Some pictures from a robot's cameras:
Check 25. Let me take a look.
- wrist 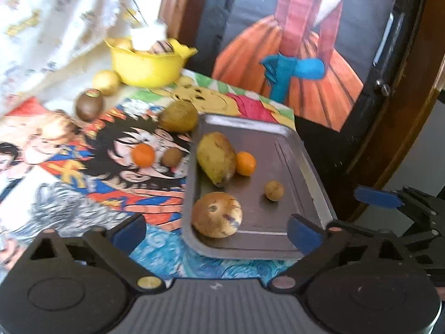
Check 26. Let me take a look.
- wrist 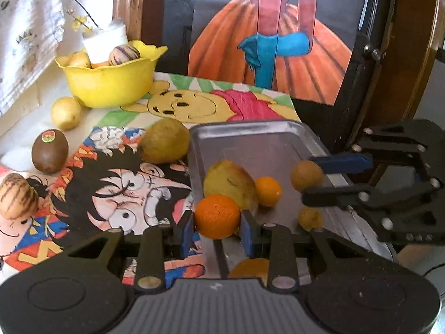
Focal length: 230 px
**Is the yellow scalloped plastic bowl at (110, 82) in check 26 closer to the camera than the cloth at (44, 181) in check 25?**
no

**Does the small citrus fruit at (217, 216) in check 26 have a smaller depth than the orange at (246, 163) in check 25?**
yes

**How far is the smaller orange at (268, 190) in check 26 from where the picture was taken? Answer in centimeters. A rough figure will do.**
23

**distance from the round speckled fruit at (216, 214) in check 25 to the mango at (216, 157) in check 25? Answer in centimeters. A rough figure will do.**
9

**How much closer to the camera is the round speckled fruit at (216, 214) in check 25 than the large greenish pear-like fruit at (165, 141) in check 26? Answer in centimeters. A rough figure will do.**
4

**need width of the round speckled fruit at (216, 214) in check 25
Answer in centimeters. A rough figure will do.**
5

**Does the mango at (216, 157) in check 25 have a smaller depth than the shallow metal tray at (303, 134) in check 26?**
yes

